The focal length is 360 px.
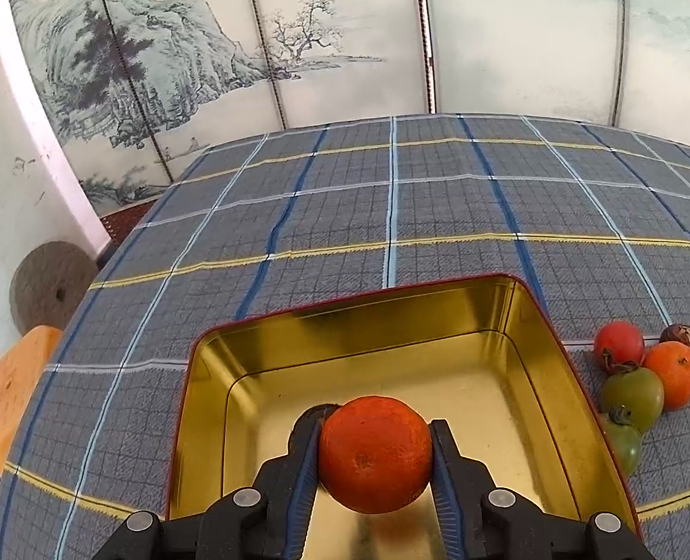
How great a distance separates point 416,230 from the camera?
297mm

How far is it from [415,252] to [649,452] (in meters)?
0.21

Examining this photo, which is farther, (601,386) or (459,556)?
(601,386)

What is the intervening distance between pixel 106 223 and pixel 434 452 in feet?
5.87

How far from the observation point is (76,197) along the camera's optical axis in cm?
129.2

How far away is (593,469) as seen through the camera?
0.349 ft

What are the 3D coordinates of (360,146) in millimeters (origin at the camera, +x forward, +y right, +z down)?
(459, 18, -179)

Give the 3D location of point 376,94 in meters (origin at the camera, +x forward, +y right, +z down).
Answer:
(0.872, 0.072, -0.497)

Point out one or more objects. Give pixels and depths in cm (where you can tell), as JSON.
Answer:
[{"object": "orange mandarin", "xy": [376, 454], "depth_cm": 9.2}, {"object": "round stone", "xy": [48, 289]}, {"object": "orange stool", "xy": [10, 401]}, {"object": "painted folding screen", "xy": [370, 23], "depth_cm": 73.6}, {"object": "red tin box", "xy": [547, 318]}, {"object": "dark brown fruit", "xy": [311, 416]}]

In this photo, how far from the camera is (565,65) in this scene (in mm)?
653

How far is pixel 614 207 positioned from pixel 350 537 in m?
0.37

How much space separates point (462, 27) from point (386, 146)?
0.52 m

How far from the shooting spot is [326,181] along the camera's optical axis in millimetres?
392

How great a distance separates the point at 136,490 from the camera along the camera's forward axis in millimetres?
166

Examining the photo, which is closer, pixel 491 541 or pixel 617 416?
pixel 491 541

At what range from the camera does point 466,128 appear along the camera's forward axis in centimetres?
46.8

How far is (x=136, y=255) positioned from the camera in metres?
0.37

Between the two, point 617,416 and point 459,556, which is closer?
point 459,556
